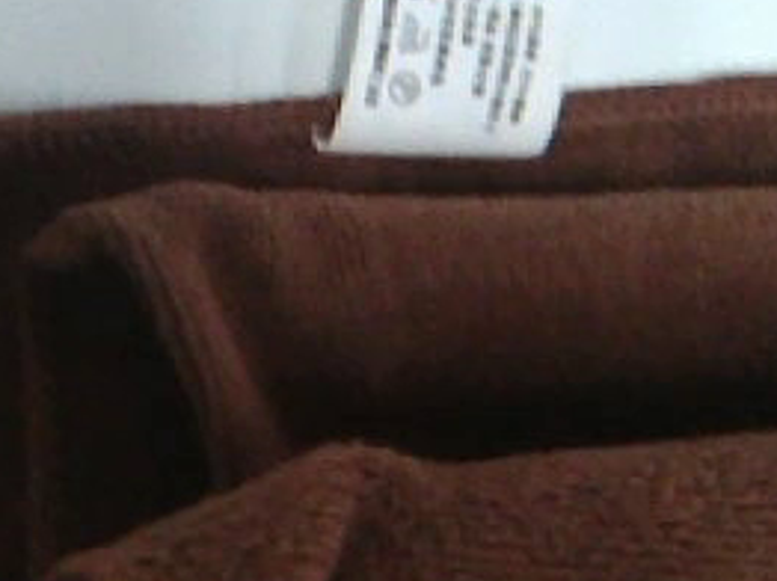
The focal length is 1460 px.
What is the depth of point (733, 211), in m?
0.19
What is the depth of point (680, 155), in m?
0.20
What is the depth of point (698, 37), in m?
0.20
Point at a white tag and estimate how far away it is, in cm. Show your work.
Pixel: (446, 22)
Edge pixels: (346, 15), (553, 55)
Apparent size = sqrt((553 - 346)**2 + (55 - 15)**2) = 211 px
Actual size ~ 2.8 cm
Depth = focal length * actual size / apparent size = 1460 * 2.8 / 211 = 19.4 cm
